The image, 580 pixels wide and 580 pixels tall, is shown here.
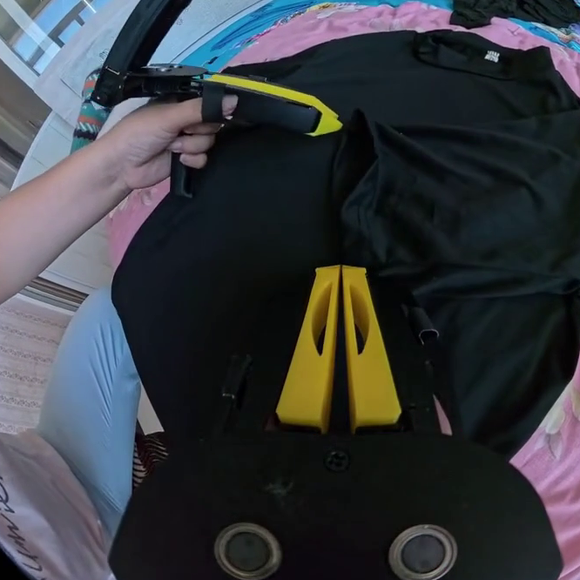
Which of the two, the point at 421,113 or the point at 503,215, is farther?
the point at 421,113

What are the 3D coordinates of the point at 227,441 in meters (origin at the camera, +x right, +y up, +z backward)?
(-0.016, -0.036, -0.053)

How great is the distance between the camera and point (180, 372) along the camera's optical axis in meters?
0.236

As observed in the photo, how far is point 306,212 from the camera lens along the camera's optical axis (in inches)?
7.62

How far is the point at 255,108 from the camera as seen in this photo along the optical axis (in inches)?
6.20

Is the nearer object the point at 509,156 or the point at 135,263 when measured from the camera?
the point at 509,156

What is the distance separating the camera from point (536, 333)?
0.318ft

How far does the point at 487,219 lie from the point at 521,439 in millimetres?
149

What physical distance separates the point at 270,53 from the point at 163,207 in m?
0.376

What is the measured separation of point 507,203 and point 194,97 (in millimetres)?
260

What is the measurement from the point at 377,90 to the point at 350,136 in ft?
0.286

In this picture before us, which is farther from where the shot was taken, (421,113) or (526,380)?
(421,113)

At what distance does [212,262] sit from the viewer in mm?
230

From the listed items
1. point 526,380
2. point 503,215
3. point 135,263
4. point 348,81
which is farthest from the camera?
point 135,263

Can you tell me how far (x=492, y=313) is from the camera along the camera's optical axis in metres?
0.114

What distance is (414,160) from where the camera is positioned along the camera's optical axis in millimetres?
164

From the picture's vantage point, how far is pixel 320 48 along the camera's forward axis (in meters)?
0.244

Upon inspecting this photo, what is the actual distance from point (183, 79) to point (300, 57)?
24.1 centimetres

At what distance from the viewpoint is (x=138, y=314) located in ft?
0.942

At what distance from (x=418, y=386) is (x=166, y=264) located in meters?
0.279

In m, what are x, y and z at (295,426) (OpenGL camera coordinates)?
(0.000, -0.037, -0.062)

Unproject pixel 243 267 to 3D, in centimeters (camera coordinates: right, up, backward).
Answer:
(-4.1, 1.9, -21.3)

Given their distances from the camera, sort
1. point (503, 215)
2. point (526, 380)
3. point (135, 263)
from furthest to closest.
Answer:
1. point (135, 263)
2. point (503, 215)
3. point (526, 380)
